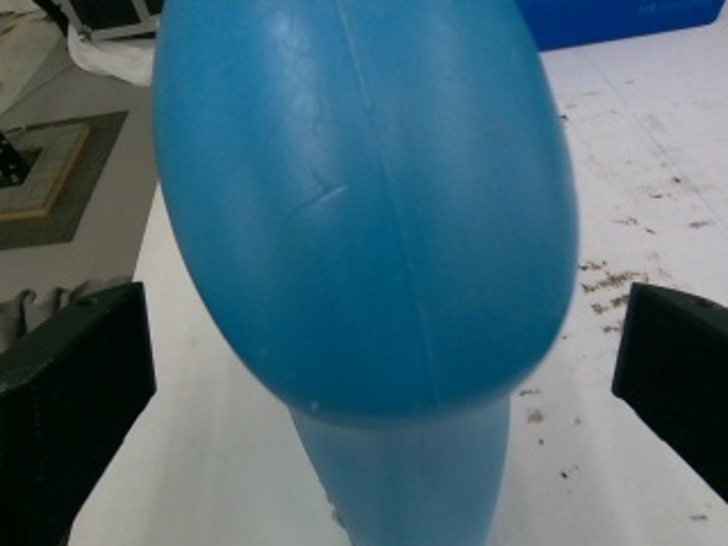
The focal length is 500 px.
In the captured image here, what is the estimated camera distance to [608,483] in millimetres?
176

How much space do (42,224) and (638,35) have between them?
1.457m

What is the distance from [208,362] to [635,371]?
0.591 ft

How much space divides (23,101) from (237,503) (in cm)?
214.2

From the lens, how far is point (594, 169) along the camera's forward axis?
0.275 m

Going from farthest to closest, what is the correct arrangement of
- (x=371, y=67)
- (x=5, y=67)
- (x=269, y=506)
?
(x=5, y=67) > (x=269, y=506) > (x=371, y=67)

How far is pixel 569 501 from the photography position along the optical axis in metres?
0.173

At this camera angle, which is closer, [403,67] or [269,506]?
[403,67]

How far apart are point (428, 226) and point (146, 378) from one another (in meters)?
0.060

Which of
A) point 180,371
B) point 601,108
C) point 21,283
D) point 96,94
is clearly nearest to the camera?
point 180,371

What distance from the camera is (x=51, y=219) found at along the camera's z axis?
1.327 meters

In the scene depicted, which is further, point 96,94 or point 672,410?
point 96,94

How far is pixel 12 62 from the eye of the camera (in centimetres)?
201.0

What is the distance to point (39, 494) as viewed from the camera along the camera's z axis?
0.199 ft

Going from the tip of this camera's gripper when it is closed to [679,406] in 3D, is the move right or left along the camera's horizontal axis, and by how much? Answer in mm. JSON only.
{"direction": "right", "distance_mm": 50}

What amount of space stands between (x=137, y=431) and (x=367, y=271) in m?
0.180

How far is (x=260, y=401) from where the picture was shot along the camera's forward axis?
0.210 meters

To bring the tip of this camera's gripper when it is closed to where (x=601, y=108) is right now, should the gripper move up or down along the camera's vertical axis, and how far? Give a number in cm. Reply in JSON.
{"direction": "up", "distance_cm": 10.7}

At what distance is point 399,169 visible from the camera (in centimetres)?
6.8

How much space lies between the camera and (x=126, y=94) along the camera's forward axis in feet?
5.624

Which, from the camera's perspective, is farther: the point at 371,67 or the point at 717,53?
the point at 717,53

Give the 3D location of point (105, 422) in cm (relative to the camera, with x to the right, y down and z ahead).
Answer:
(-4.1, 2.4, 7.6)

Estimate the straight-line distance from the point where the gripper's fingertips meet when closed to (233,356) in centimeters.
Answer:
13.3

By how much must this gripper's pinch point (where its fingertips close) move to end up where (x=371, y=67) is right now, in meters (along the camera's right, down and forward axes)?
(-0.001, -0.034, -0.046)

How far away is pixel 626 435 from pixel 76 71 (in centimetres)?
225.8

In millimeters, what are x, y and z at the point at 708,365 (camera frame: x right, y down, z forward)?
(52, 14, 78)

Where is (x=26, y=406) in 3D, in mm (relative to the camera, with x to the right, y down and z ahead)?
(-42, 16, 58)
